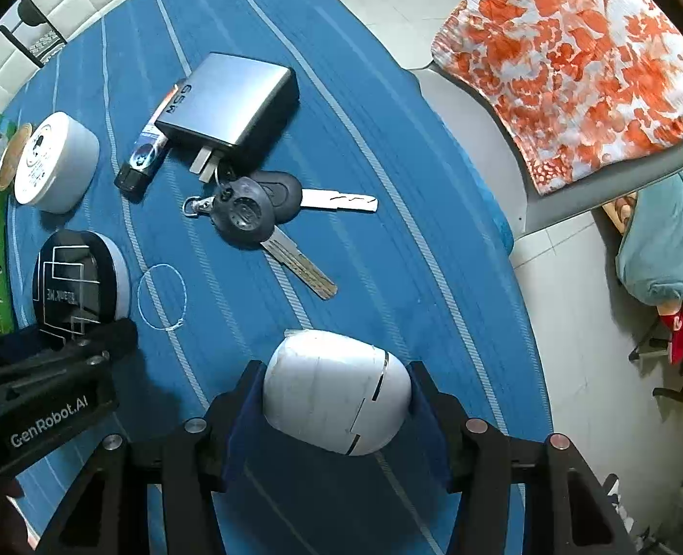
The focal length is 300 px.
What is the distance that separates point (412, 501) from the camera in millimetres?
142

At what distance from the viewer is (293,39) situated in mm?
165

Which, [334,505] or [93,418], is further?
[334,505]

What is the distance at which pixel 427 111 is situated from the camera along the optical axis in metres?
0.163

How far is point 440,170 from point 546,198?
0.430 m

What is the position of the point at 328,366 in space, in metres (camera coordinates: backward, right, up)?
(-0.101, -0.004, -0.031)

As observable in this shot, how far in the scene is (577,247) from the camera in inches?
39.01

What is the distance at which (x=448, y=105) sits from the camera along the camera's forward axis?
49.7 cm

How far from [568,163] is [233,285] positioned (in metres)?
0.527

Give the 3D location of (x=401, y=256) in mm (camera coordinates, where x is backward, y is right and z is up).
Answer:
(-154, 31, 11)

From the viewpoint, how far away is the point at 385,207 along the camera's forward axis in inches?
6.14

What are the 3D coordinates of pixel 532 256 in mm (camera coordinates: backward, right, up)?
(-973, 733, 89)

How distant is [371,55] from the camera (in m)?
0.166

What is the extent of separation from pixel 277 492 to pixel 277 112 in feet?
0.712

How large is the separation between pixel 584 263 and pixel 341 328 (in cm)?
136.2

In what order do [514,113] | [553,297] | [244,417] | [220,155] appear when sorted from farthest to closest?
[553,297] > [514,113] > [220,155] > [244,417]

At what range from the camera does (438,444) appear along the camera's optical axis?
7.1 centimetres

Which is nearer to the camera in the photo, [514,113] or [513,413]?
[513,413]

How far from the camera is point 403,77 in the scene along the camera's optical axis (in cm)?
16.5

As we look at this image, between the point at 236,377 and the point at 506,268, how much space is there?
0.164 m

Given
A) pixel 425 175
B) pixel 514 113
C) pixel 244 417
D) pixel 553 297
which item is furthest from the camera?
pixel 553 297

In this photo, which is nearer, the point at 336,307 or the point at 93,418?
the point at 93,418

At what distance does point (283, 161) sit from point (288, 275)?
0.210 feet
